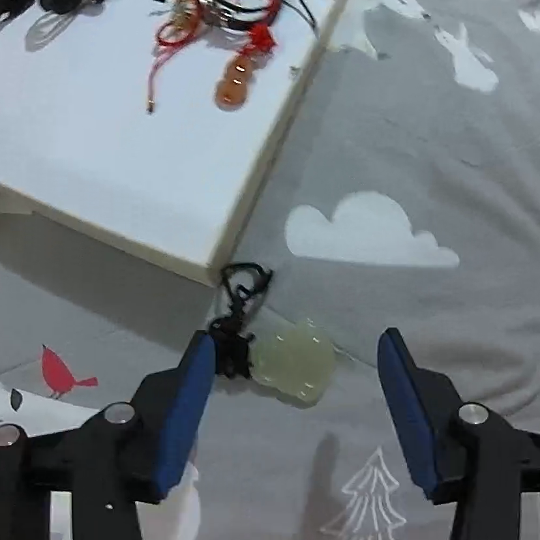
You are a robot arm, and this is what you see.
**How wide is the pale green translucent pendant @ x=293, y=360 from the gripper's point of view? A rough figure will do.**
Roughly 35 mm

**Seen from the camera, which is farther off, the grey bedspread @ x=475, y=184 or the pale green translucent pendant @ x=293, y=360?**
The grey bedspread

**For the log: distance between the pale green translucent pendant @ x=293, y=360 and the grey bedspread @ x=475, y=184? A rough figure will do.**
Roughly 129 mm

